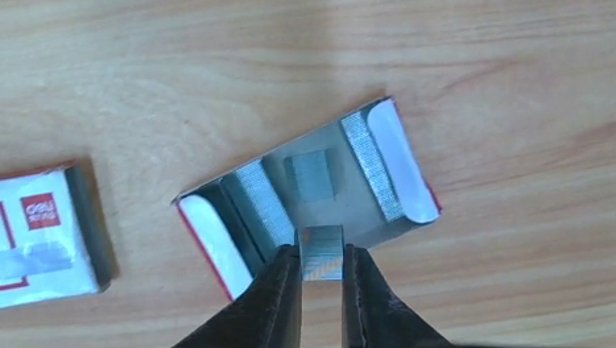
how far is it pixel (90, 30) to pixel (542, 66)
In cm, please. 13.1 cm
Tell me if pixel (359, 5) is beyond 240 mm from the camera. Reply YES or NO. NO
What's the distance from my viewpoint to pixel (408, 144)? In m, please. 0.159 m
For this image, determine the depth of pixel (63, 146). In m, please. 0.172 m
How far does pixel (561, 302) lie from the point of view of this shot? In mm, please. 181 mm
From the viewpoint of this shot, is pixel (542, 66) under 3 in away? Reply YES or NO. NO
